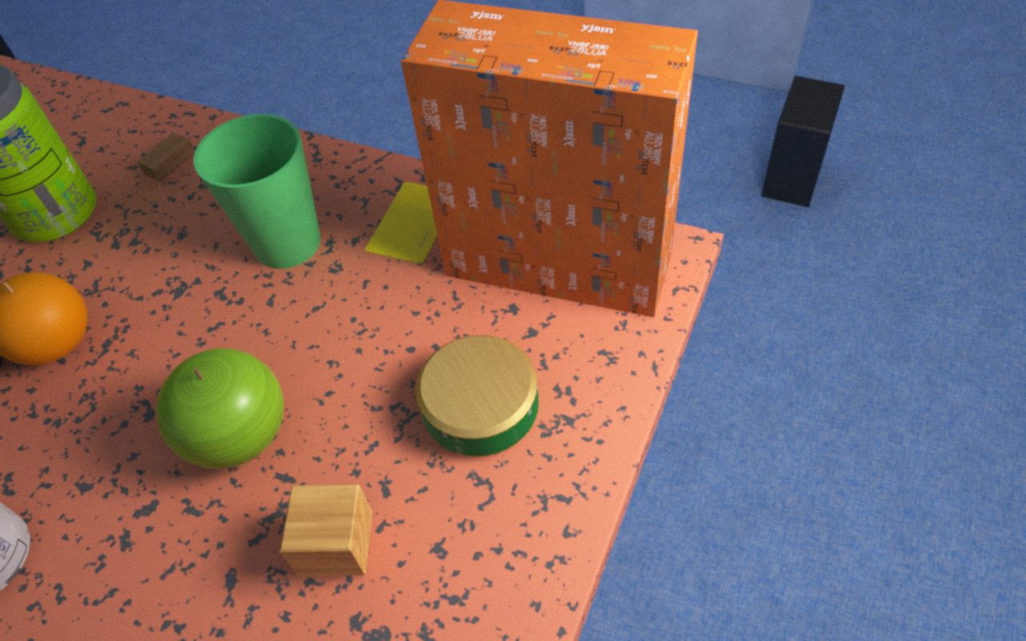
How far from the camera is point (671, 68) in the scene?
0.499 m

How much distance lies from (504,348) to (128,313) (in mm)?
323

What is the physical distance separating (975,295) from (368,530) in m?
1.644

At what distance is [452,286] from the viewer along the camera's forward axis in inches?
26.95

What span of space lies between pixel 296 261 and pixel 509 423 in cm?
25.5

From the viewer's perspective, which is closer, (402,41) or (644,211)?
(644,211)

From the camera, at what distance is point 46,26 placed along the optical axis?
2655 mm

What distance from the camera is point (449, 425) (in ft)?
1.860

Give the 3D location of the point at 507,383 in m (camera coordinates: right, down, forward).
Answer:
(-0.004, 0.043, 0.584)

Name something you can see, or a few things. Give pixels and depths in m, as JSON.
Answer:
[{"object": "card", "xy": [406, 226], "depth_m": 0.727}, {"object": "box", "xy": [552, 148], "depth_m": 0.543}]

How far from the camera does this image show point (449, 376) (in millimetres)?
590

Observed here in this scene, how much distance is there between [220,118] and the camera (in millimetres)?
835

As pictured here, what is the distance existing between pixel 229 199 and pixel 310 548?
27.3cm

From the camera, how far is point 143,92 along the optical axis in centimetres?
86.9

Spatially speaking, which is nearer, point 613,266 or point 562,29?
point 562,29

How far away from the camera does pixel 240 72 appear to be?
8.005 ft

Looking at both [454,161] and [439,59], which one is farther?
[454,161]

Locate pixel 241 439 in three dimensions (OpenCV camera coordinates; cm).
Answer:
(-17.8, 7.8, 55.5)
